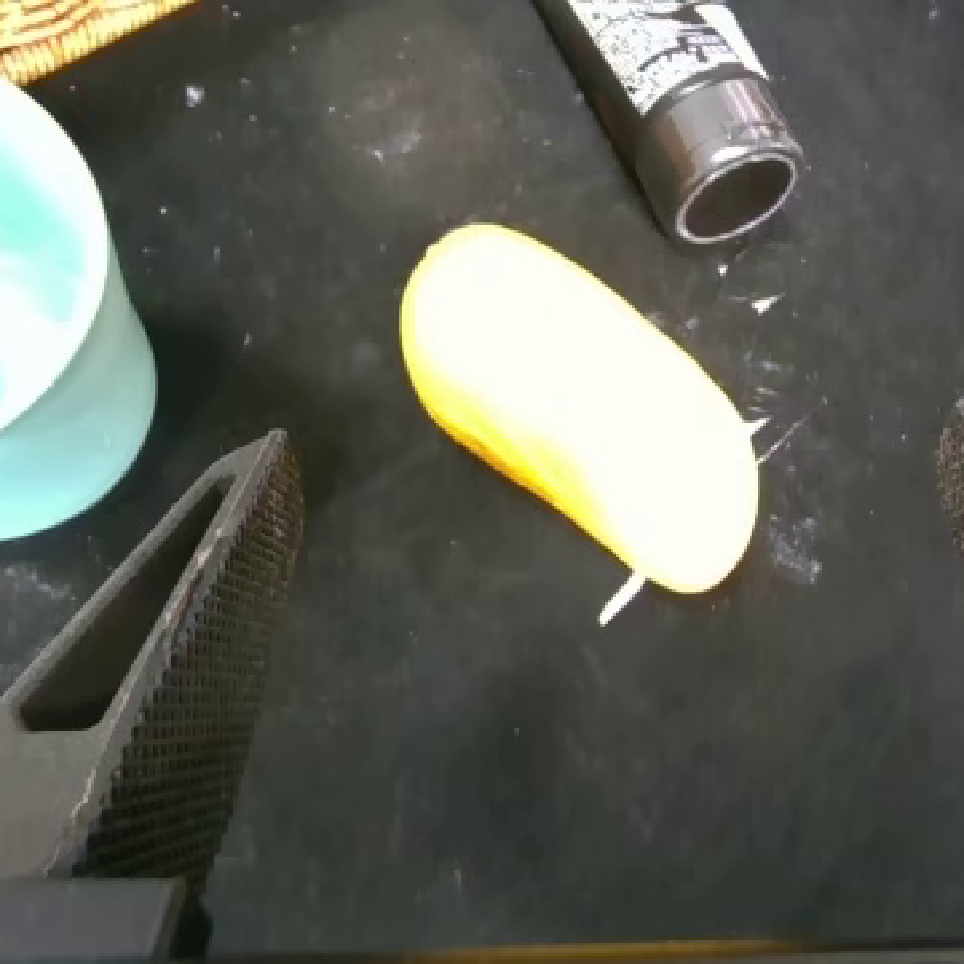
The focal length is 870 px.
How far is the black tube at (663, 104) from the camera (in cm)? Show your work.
Physical size ≈ 5.1 cm
Endpoints: (609, 135), (755, 54)
Size in the image = √((755 − 609)² + (135 − 54)²) = 167 px
Distance from the camera = focal length × physical size / size in the image = 870 × 5.1 / 167 = 26.6 cm
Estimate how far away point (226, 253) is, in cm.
25.3
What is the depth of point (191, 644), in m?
0.08
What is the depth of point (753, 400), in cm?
29.0
